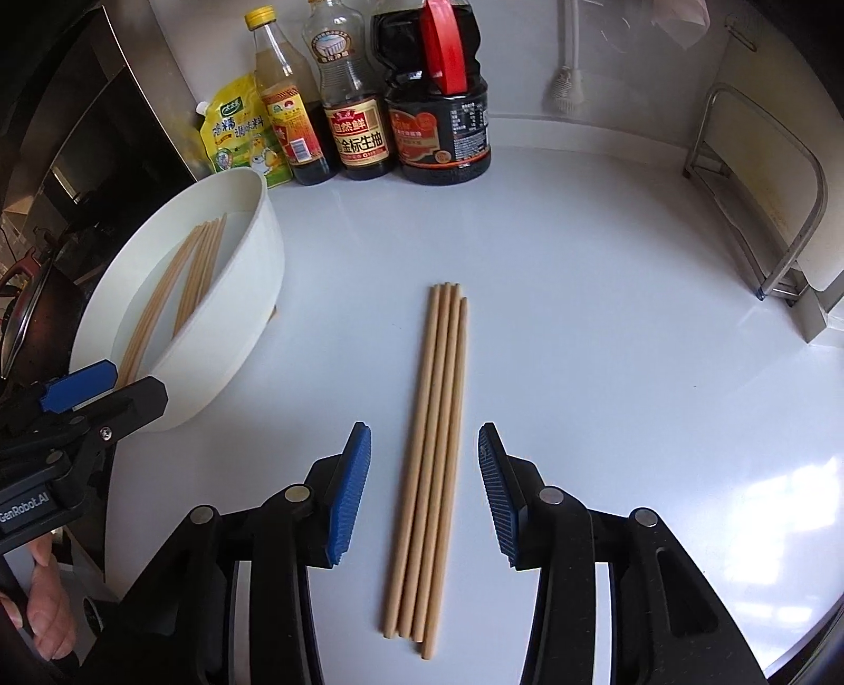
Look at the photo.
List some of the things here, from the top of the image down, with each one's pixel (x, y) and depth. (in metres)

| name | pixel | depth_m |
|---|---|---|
| yellow seasoning pouch | [236, 130] | 0.304 |
| large dark sauce jug | [440, 134] | 0.246 |

